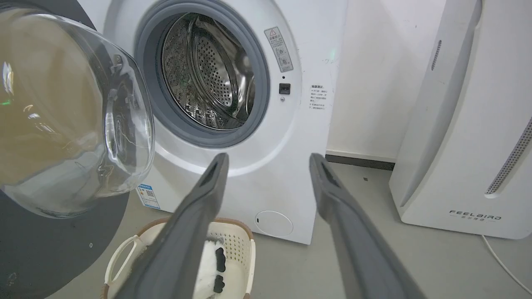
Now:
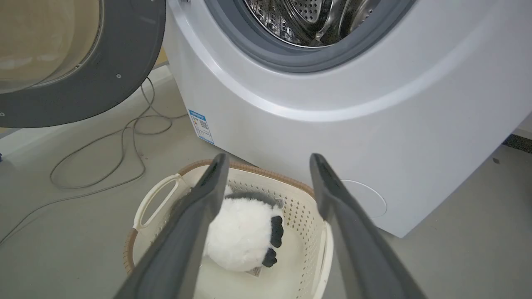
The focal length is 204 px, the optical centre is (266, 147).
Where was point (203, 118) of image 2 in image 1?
[150, 187]
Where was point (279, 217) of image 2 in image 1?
[221, 249]
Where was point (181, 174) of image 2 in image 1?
[138, 235]
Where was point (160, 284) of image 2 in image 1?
on the gripper
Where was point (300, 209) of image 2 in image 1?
[236, 241]
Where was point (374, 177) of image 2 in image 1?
[279, 205]
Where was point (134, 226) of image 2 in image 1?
[106, 282]
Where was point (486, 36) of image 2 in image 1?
[296, 127]
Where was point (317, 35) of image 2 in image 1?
[234, 113]
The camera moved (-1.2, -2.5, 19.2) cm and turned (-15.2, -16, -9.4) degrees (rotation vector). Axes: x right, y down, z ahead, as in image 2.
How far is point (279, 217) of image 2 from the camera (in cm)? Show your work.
Match in image 1: (221, 249)
Lens distortion: small
Without the rotation = (221, 249) rotated by (15.2, 16, 9.4) degrees = (270, 183)
Disparity in y = 183 - 217 = -34 px
Pixels from centre = 183 - 147 = 36 px
Depth = (focal length * move down - pixels from centre * move ahead) / disparity = (204 * (-2.5) - 36 * 19.2) / (-34) = (-510 - 691.2) / (-34) = -1201.2 / (-34) = 35.3 cm
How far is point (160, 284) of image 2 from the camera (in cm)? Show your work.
Match in image 1: it moves with the camera, so can't triangulate
Depth: about 5.2 cm
